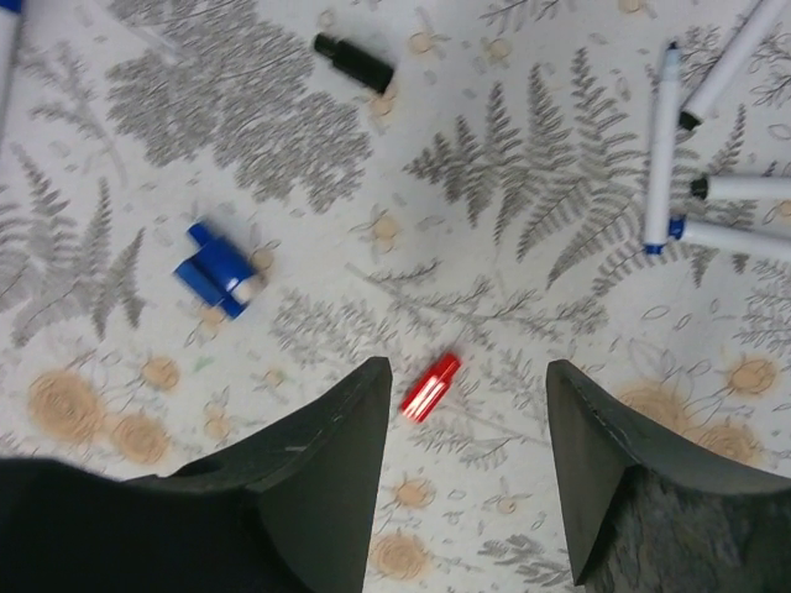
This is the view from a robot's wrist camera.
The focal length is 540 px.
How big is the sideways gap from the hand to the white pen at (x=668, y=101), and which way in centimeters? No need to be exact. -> Right 8 cm.
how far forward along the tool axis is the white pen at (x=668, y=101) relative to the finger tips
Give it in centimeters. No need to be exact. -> 12 cm.
